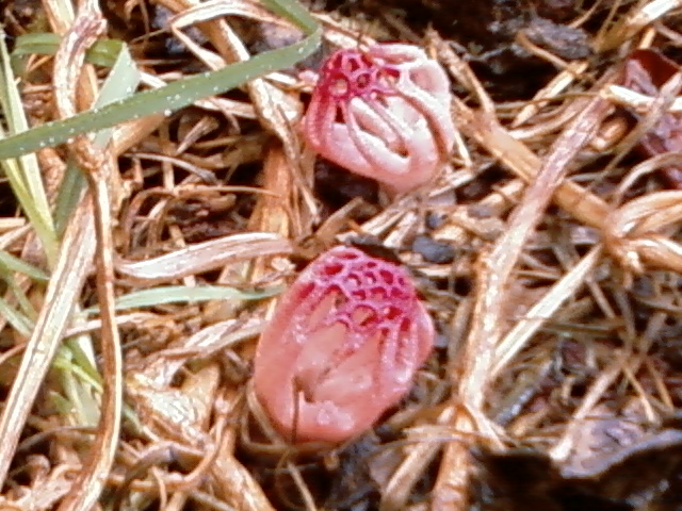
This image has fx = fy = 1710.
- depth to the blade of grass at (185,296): 23 centimetres
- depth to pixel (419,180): 25 centimetres
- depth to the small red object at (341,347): 22 centimetres
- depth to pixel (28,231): 24 centimetres
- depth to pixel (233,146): 25 centimetres
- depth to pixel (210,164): 25 centimetres
